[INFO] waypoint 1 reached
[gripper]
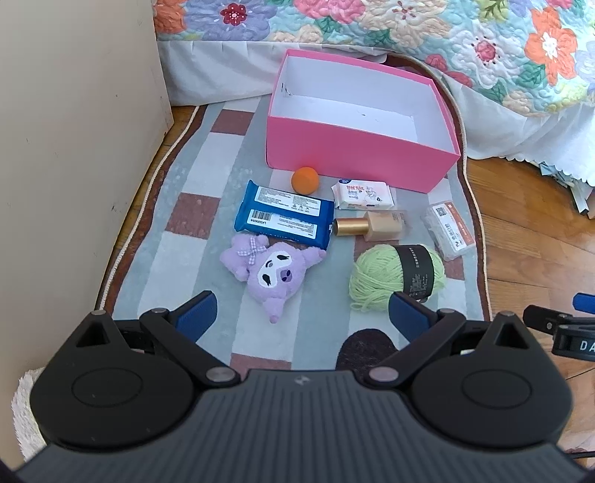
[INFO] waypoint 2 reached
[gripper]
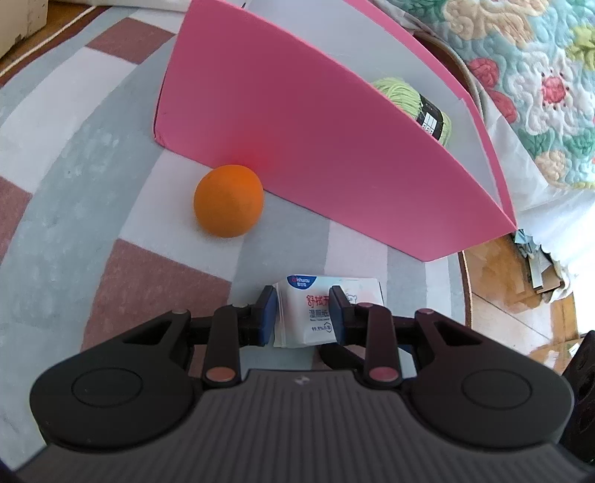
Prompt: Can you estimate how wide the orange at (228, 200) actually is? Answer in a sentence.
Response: It's about 4.0 cm across.

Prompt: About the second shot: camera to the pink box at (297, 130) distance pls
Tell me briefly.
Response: Depth: 14.1 cm.

